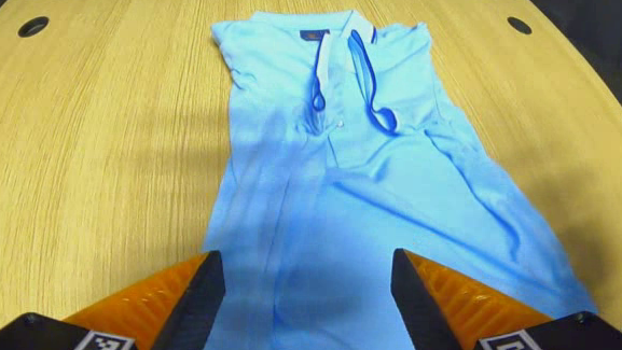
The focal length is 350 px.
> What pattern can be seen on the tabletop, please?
A streaky wood grain
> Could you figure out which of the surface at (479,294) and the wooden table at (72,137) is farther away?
The wooden table at (72,137).
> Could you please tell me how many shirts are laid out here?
There is one shirt laid out.
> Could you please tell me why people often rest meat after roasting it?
Resting helps the meat keep more of its juices when it is cut.
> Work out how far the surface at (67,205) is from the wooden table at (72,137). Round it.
3 inches.
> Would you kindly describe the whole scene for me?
A light blue collared shirt is spread out on a table, with its sleeves tucked out of sight and some creases in the fabric. Two gripper fingers with orange and black parts reach in from the bottom corners of the view.
